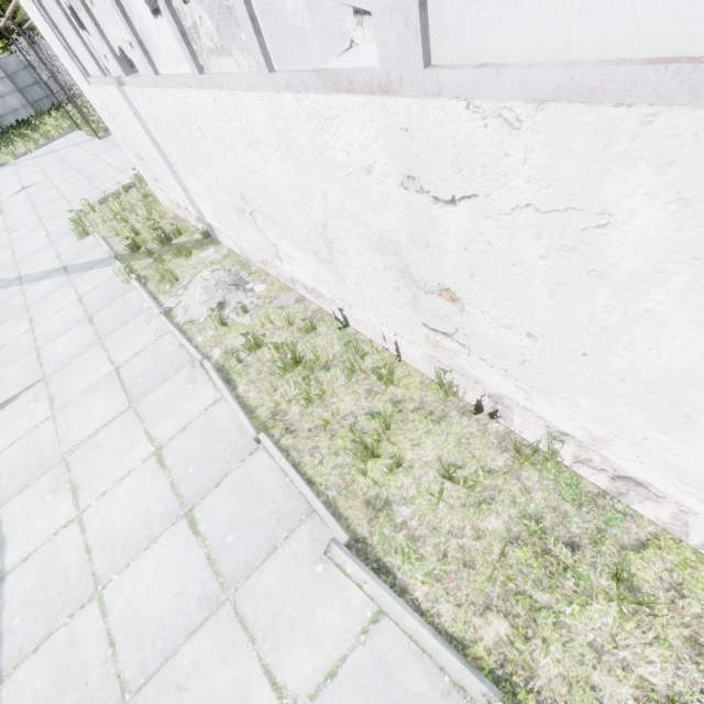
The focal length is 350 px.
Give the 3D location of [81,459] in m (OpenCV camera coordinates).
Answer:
(-3.45, 1.37, 4.49)

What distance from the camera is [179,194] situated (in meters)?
7.07

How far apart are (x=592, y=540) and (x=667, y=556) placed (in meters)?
0.45

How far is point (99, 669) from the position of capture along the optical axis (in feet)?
9.75

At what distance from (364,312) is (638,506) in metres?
2.96

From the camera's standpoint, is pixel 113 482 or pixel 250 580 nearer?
pixel 250 580

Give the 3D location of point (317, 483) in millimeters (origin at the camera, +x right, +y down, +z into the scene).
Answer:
(-344, 1306, 3498)

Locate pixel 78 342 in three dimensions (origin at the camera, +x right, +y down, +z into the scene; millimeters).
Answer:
(-4829, -165, 6219)

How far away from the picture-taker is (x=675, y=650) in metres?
2.22

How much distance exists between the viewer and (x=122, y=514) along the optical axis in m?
3.85

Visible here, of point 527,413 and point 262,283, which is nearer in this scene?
point 527,413

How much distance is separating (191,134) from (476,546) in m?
5.48

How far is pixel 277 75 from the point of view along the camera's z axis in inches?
98.8

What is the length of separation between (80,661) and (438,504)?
338cm

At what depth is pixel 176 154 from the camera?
5457mm

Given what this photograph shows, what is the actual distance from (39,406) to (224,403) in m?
3.31

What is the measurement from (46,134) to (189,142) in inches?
933

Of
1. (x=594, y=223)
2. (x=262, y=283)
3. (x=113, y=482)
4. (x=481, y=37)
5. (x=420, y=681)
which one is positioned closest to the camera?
(x=594, y=223)

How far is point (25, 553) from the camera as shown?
385 cm

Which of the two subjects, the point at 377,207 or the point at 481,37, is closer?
the point at 377,207

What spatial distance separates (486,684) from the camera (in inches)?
88.7

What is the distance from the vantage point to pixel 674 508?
7.79 feet

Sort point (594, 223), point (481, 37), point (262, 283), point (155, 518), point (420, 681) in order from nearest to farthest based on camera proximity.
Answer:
point (594, 223) < point (420, 681) < point (155, 518) < point (262, 283) < point (481, 37)
